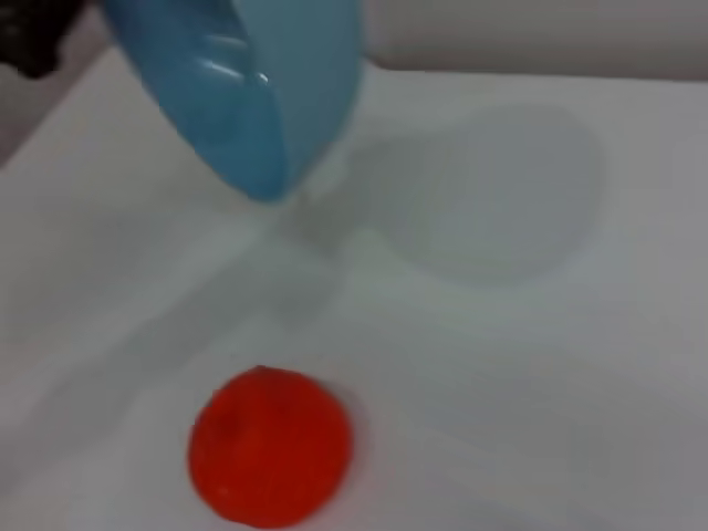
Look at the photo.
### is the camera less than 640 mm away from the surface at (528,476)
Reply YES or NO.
YES.

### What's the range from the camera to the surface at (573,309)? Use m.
0.34 m.

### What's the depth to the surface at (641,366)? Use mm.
310 mm.

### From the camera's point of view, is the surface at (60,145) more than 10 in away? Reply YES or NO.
YES.

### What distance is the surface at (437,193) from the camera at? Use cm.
43 cm.

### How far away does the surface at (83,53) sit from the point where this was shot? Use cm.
80 cm.

